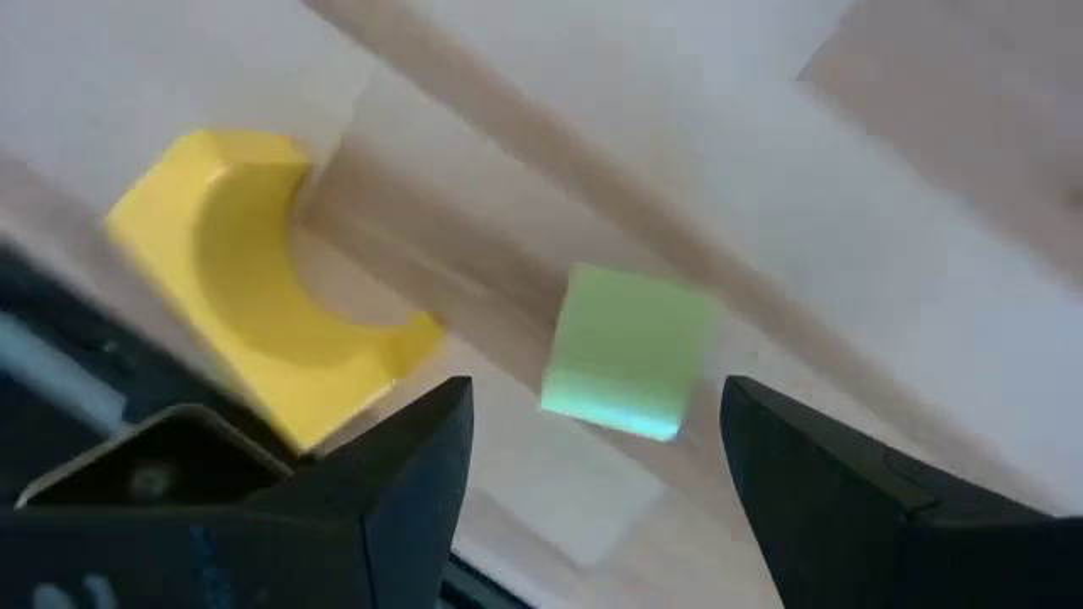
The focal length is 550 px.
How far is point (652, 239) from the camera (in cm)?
12.1
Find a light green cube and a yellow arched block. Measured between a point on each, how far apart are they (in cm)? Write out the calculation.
Light green cube: pixel (626, 352), depth ≈ 11.5 cm
Yellow arched block: pixel (268, 283), depth ≈ 12.8 cm
Gap across the image ≈ 8.4 cm
Depth gap = 12.8 − 11.5 = 1.3 cm
Distance = √(gap across the image² + depth gap²) = √(8.4² + 1.3²) = 8.5 cm
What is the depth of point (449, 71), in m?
0.12
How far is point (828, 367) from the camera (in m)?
0.12
